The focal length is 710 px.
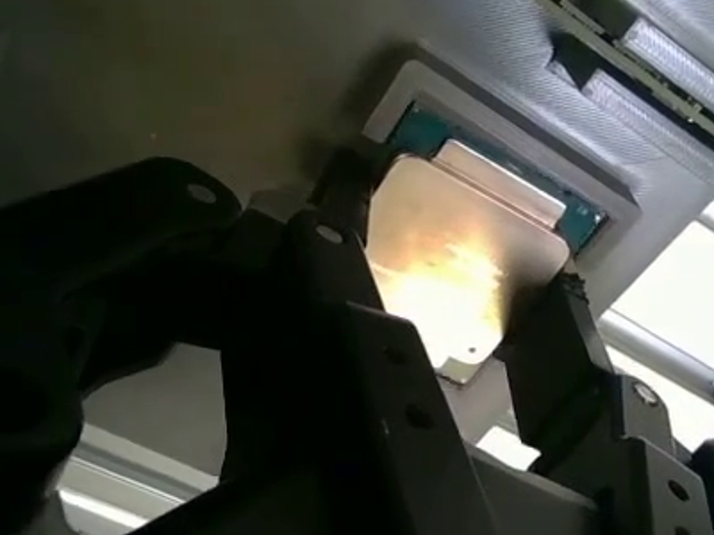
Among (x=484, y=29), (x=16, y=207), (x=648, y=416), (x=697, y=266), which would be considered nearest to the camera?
(x=16, y=207)

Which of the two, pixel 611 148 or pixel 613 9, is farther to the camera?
pixel 611 148

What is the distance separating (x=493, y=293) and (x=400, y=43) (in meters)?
0.05

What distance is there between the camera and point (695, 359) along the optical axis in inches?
7.12

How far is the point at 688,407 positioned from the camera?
0.19 metres

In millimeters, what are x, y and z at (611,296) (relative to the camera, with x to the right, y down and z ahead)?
(61, 7, 163)

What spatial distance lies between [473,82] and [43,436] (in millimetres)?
106

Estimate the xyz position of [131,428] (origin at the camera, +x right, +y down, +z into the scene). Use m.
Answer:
(-0.061, 0.044, 0.199)

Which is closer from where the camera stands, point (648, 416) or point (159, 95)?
point (648, 416)

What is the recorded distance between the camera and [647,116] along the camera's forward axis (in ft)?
0.39

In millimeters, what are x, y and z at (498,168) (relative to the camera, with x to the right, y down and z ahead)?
(28, -19, 136)

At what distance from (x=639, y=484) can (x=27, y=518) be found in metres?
0.07

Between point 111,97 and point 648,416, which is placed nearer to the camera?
point 648,416

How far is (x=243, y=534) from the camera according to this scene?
66 mm

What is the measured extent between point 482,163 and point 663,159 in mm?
41

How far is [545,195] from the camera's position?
13.9cm

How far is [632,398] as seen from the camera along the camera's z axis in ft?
0.38

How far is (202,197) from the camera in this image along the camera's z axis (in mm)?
111

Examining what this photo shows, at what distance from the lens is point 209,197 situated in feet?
0.37

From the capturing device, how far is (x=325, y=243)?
112 mm

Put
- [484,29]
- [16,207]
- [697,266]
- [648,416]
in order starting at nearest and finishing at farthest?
[16,207] → [648,416] → [484,29] → [697,266]

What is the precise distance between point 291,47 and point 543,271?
0.07 m

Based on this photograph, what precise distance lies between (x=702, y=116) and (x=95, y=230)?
0.324ft
